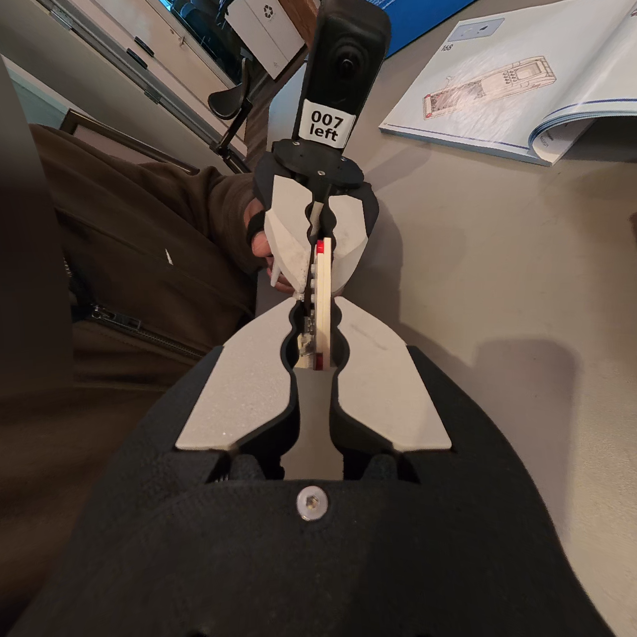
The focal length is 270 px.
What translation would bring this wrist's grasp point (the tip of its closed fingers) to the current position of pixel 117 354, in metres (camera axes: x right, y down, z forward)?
(-0.186, 0.042, 0.105)

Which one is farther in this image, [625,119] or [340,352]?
[625,119]

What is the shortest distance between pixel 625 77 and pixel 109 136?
2.850ft

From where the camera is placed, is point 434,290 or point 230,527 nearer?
point 230,527

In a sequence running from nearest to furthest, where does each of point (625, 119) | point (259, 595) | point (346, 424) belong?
point (259, 595) < point (346, 424) < point (625, 119)

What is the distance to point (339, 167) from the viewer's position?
0.209 meters

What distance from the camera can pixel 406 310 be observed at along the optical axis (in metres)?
0.223

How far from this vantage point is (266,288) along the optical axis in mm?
374

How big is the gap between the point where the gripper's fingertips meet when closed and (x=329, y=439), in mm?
142

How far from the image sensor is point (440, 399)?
0.075m

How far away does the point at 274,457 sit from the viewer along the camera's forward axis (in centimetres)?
7.5

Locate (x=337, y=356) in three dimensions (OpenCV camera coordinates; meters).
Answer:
(0.007, 0.014, 0.103)

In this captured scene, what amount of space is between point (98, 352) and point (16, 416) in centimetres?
6.5

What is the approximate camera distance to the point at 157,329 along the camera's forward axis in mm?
278

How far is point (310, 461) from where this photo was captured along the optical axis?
23.6 cm

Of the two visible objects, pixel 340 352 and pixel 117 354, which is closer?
pixel 340 352

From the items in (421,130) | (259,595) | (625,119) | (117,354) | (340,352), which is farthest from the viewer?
(421,130)

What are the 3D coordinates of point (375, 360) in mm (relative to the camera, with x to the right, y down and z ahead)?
(19, 14, 89)

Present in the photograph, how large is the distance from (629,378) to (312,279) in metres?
0.166

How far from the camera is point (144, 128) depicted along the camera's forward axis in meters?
2.513

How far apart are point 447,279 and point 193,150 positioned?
10.992ft

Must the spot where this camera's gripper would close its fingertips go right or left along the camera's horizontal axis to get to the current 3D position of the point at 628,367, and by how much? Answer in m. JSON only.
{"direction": "right", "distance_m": 0.158}

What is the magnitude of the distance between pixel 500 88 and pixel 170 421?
0.334 m

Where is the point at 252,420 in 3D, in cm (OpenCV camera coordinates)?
(-1.7, 2.6, 6.9)

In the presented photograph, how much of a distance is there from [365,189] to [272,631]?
0.229 metres

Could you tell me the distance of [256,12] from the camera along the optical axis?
2.655m

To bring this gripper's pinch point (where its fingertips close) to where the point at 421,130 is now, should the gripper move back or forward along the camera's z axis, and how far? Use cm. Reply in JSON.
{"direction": "forward", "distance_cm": 12.5}
